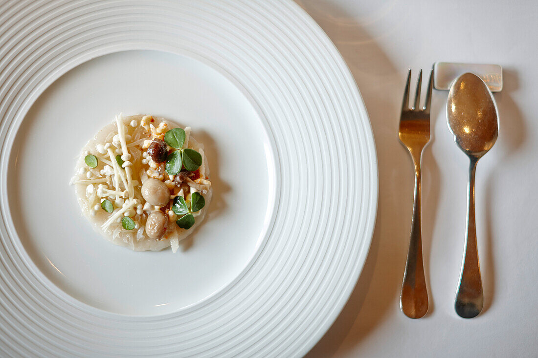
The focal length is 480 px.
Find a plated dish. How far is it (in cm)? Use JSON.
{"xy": [143, 182], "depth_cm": 33.2}
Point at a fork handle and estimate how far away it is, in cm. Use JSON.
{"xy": [414, 262], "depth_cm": 34.0}
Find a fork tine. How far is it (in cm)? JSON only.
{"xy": [429, 94], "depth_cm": 34.3}
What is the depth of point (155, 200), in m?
0.321
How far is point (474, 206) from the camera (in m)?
0.346
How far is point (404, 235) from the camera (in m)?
0.347
